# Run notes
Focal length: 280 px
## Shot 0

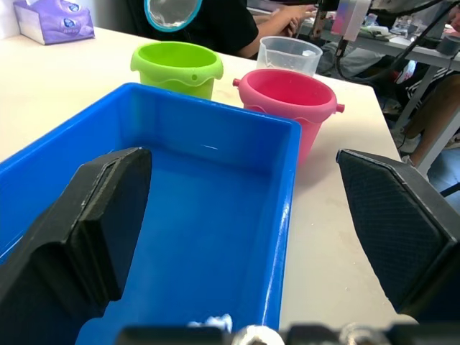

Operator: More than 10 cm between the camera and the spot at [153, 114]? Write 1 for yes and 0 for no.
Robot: 1
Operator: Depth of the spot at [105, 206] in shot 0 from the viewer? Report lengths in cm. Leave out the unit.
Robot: 6.0
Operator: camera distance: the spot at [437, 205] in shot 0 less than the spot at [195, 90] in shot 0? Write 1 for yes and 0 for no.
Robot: 1
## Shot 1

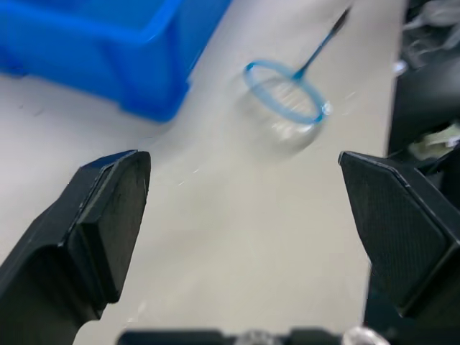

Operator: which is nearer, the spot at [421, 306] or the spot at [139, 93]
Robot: spot at [421, 306]
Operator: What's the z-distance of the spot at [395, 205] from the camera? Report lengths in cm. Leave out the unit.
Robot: 6.8
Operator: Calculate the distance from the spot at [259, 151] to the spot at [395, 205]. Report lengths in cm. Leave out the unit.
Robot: 16.3
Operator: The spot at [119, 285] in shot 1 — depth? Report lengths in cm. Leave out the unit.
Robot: 6.9
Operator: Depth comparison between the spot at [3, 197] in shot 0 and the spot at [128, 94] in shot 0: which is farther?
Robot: spot at [128, 94] in shot 0
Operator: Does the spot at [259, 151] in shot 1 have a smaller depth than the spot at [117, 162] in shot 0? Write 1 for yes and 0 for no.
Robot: 0
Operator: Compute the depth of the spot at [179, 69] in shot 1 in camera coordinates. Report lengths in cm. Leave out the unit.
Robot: 21.4
